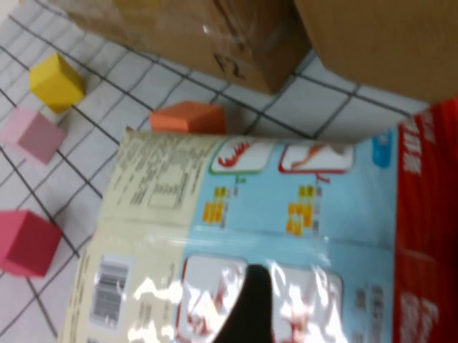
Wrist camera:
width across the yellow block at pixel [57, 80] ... 5 cm
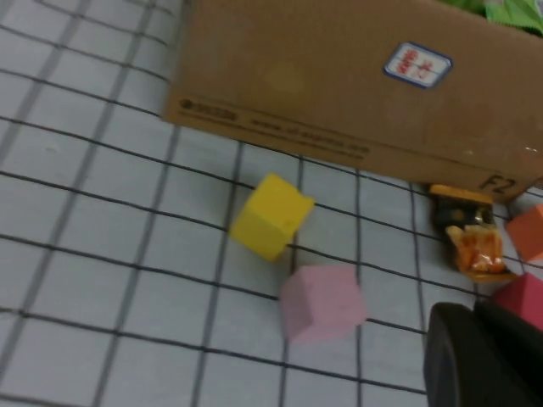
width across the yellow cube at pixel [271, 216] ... 4 cm
